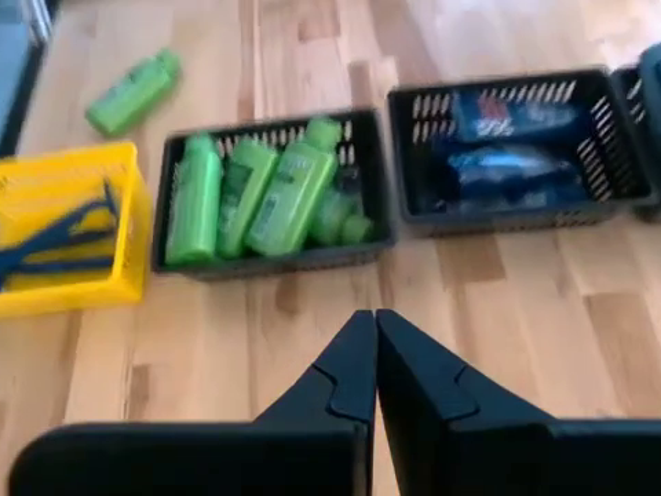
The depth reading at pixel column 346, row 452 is 3 cm.
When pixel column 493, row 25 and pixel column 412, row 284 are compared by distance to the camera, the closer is pixel column 412, row 284.
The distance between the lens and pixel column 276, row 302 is 31 cm.
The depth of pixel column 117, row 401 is 30 cm.
